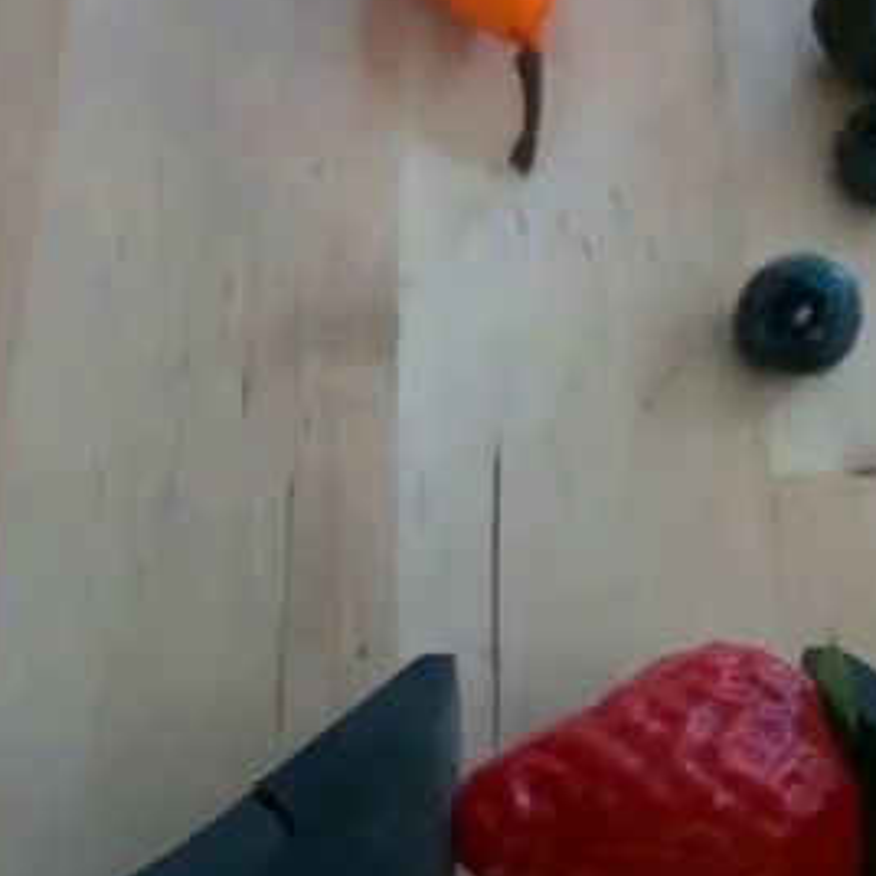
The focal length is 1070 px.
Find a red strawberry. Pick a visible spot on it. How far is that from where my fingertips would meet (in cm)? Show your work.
Where the fingertips would meet: at (648, 711), depth ≈ 10.9 cm
Red strawberry: at (671, 822), depth ≈ 8.6 cm
Forward = object depth − fingertip depth = 8.6 − 10.9 = -2.3 cm
Right of the fingertips ≈ 0.0 cm
Down from the fingertips ≈ 0.5 cm
Distance = √(forward² + right² + down²) = √((-2.3)² + 0.0² + 0.5²) = 2.4 cm
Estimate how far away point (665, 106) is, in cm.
14.7
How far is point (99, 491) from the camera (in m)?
0.117
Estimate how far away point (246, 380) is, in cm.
12.4
